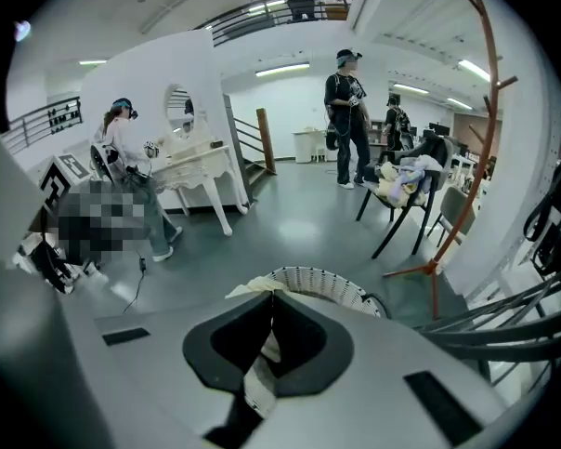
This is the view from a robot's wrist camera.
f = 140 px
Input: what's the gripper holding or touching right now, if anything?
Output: the black jaws are over a basket with some pale cloth, but it's not clear if they're gripping any of it.
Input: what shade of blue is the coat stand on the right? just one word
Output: reddish-brown
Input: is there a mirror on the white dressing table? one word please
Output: yes
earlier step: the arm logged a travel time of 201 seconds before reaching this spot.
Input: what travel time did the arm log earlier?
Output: it logged a travel time of 201 seconds.
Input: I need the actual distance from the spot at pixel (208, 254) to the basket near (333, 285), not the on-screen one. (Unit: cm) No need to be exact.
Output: 111 centimeters
